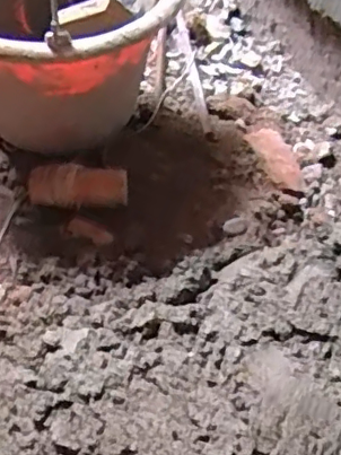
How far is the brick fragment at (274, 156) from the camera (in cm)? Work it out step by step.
Opposite edges: (260, 127), (297, 193)
Actual size ~ 8.0 cm
Size in the image = sqrt((297 - 260)**2 + (193 - 127)**2) = 76 px
Focal length ~ 660 px
Depth = focal length * actual size / size in the image = 660 * 8.0 / 76 = 69.5 cm
